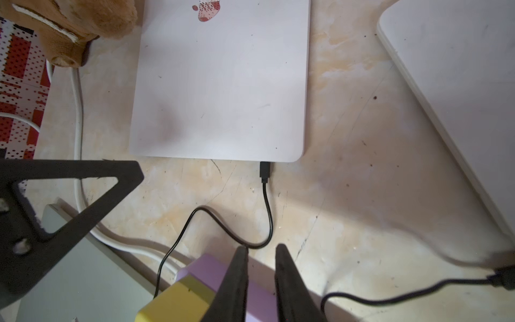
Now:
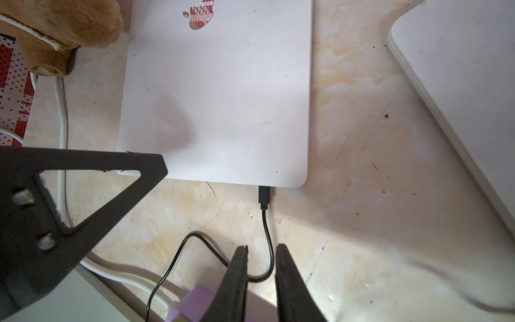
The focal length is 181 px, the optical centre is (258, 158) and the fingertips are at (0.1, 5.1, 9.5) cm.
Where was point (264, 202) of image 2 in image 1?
[264, 177]
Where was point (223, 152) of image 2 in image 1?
[227, 132]
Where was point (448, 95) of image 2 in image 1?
[427, 78]
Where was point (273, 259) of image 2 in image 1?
[272, 228]
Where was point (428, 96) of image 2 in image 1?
[411, 79]
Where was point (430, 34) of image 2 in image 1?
[413, 24]
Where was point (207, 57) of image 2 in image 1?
[213, 48]
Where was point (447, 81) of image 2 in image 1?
[426, 65]
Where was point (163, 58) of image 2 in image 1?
[173, 49]
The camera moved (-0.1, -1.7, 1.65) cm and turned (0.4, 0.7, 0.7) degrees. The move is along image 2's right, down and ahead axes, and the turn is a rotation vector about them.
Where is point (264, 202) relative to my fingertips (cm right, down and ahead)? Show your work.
In image 1: (264, 177)
Lens distortion: small
Corrected for the turn = (264, 177) rotated by (-0.4, -0.7, -0.7) degrees = (262, 178)
Shift in y = 178 - 202 = -24 px
Pixels from centre = 178 - 158 = 20 px
Depth = (focal length · move down - pixels from centre · move ahead) / shift = (181 · (-1.7) - 20 · 1.65) / (-24) = (-307.7 - 33) / (-24) = -340.7 / (-24) = 14.2 cm
Right of the camera ≈ 0.4 cm
Down from the camera ≈ 3.3 cm
Offset = (right, down, depth) - fingertips = (0.4, 3.3, 14.2) - (0.1, 5.1, 9.5) = (0.3, -1.8, 4.7) cm
Between the fingers? no
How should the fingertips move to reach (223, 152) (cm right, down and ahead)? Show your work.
In image 1: (227, 132)
Lens distortion: small
Corrected for the turn = (227, 132) rotated by (-0.4, -0.7, -0.7) degrees = (224, 134)
Shift in y = 134 - 152 = -18 px
Pixels from centre = 134 - 158 = -24 px
Depth = (focal length · move down - pixels from centre · move ahead) / shift = (181 · (-1.7) - (-24) · 1.65) / (-18) = (-307.7 - (-39.6)) / (-18) = -268.1 / (-18) = 14.9 cm
Right of the camera = (x - centre x) · depth / focal length = (223 - 258) · 14.9 / 181 = -2.9 cm
Down from the camera = (y - centre y) · depth / focal length = (152 - 158) · 14.9 / 181 = -0.5 cm
Offset = (right, down, depth) - fingertips = (-2.9, -0.5, 14.9) - (0.1, 5.1, 9.5) = (-3.0, -5.6, 5.4) cm
Between the fingers? no
